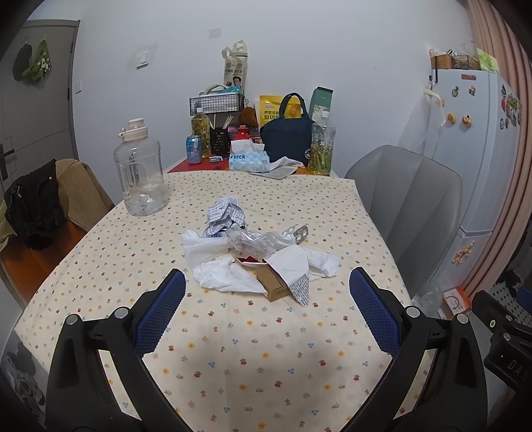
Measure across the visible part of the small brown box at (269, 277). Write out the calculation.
Actual size ≈ 5.2 cm
Endpoints: (263, 265), (280, 298)
Apparent size = √((280 - 263)² + (298 - 265)²) = 37 px
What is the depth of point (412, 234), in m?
0.55
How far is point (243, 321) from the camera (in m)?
0.23
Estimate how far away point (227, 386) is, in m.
0.15
